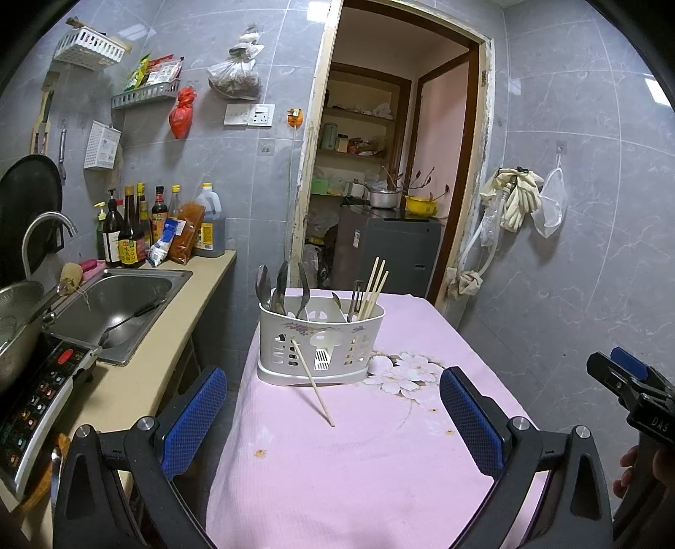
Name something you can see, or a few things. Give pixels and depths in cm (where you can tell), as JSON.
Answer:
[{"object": "induction cooker", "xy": [38, 397]}, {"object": "white slotted utensil caddy", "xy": [320, 346], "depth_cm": 36.2}, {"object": "steel sink", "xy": [113, 304], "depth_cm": 60.7}, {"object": "pink tablecloth", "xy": [379, 464], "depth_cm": 27.8}]

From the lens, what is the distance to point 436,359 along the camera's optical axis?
50.6 centimetres

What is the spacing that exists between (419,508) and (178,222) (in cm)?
93.5

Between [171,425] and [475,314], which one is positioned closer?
[171,425]

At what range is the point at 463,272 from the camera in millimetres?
1003

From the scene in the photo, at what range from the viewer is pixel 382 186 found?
6.631 ft

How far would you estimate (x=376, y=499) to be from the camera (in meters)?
0.231

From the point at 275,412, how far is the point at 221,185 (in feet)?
2.579

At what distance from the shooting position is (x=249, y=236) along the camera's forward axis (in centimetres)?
90.6

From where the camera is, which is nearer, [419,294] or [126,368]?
[126,368]

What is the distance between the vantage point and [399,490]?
0.243 metres

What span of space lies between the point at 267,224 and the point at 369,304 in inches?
24.77

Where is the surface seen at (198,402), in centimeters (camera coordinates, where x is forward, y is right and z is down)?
(8.1, -5.0, 4.0)

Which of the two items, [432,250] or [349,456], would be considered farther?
[432,250]

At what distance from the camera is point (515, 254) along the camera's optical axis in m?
0.858

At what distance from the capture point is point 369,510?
21.6cm

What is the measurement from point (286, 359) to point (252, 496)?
0.664 ft

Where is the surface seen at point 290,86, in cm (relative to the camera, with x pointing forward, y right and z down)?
(68.0, -15.1, -71.9)
